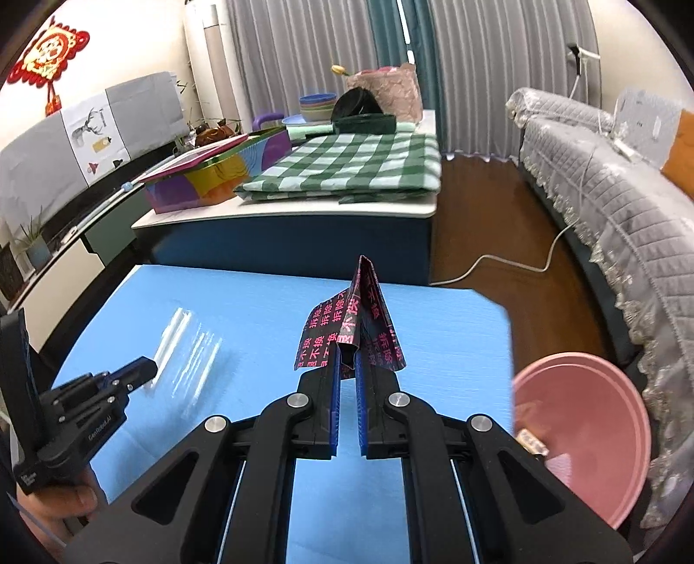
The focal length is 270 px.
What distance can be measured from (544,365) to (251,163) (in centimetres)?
51.6

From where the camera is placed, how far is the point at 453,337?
25.2 cm

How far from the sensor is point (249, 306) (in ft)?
1.091

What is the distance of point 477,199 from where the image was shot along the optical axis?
3.722 feet

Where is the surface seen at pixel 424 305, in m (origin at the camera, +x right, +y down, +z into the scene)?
(0.087, 0.022, 0.289)

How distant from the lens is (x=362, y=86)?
0.623m

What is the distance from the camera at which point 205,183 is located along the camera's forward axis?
1.132 ft

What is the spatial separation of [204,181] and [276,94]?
6.675 ft

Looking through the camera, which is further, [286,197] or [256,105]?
[256,105]

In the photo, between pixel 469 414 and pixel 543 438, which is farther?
pixel 543 438

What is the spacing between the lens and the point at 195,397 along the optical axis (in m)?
0.237

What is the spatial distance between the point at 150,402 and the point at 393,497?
0.283 meters

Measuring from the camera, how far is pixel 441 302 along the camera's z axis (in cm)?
28.7

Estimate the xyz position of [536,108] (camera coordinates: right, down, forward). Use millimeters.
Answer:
(1019, -949, 912)

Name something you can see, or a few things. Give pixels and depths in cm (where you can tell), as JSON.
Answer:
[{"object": "folded green checked cloth", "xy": [347, 169], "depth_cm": 33.0}, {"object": "pink basin", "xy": [581, 434]}, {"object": "grey quilted sofa", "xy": [607, 195]}, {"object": "white-topped cabinet", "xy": [304, 208], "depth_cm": 29.2}]

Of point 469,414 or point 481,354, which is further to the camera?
point 481,354

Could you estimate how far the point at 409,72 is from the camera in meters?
0.574

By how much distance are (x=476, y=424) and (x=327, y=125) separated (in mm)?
757
